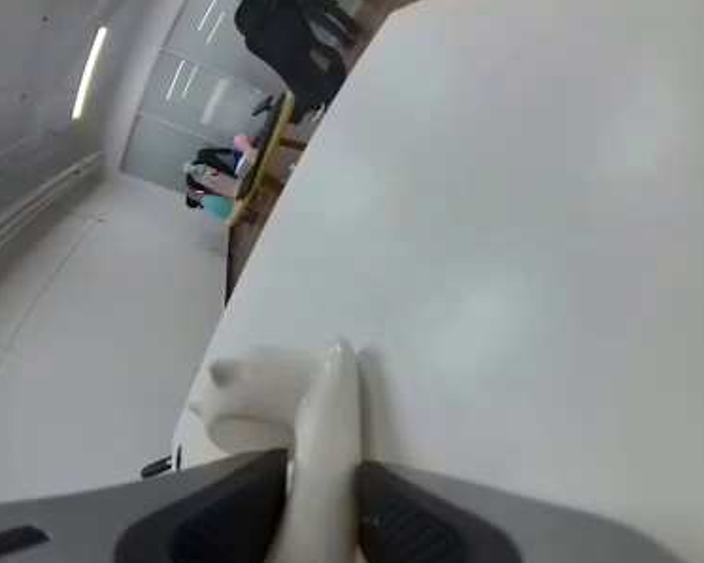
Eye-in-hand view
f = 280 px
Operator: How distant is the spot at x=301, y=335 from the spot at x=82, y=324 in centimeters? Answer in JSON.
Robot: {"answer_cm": 317.6}
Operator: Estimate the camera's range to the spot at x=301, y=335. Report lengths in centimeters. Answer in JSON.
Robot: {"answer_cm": 21.4}
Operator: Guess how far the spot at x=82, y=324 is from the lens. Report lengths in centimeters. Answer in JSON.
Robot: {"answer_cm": 205.0}
